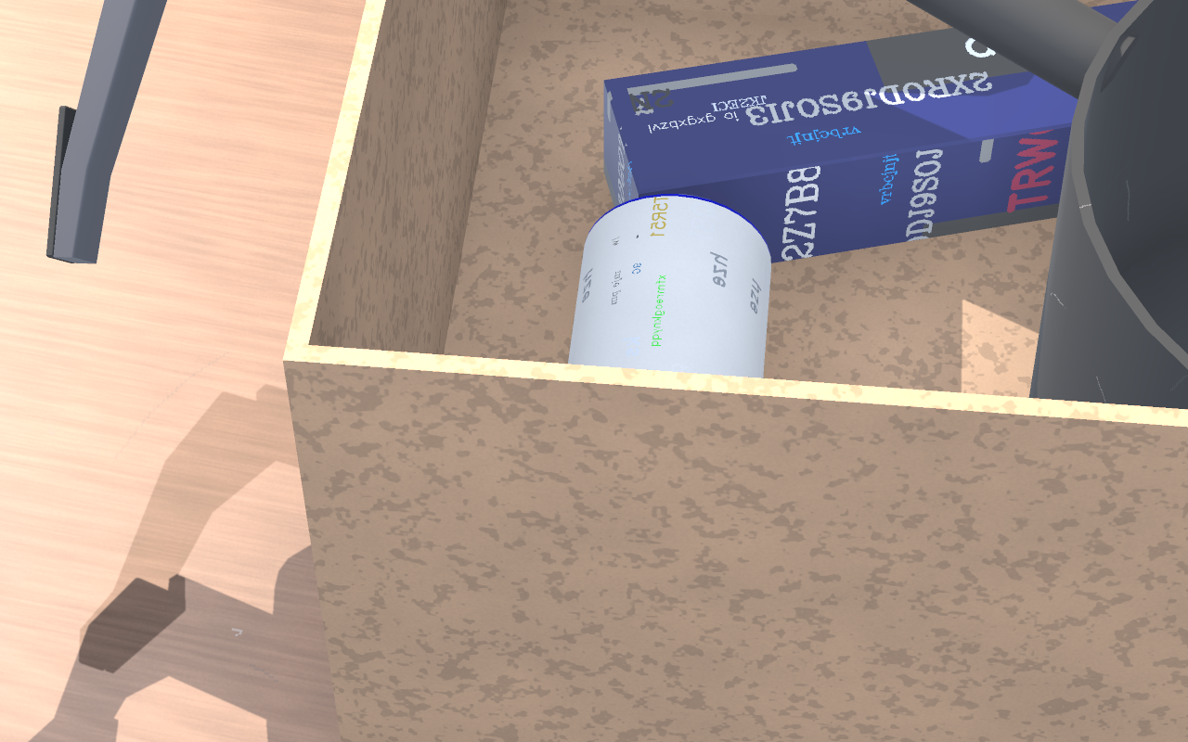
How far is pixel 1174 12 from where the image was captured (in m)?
0.674

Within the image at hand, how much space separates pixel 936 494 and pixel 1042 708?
0.274 feet

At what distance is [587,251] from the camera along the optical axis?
712mm

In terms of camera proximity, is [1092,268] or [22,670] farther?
[22,670]

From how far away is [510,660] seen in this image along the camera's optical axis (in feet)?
1.947

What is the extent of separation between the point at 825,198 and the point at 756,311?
61 mm

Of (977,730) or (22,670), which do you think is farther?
(22,670)

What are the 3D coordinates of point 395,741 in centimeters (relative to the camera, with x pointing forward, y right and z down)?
(62.6, -4.8, 9.1)

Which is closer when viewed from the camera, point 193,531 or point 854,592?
point 854,592

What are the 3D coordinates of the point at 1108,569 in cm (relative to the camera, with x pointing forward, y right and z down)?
(54.3, 10.9, 4.2)

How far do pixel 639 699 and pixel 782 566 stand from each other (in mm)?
66

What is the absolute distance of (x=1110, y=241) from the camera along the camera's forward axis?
73.0cm

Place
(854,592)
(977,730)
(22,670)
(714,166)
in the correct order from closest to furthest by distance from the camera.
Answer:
(854,592) → (977,730) → (22,670) → (714,166)

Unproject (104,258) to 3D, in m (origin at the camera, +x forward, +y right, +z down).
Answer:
(0.765, -0.146, -0.034)

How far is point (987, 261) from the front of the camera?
758 millimetres

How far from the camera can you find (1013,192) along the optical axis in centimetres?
75.5

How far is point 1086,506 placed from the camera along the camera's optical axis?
52.7 cm

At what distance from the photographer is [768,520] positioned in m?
0.542

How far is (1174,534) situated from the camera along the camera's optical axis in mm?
532

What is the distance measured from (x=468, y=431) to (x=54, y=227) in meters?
0.139

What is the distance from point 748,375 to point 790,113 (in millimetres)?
100

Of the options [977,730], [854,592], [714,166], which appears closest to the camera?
[854,592]

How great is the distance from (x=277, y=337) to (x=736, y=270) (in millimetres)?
141
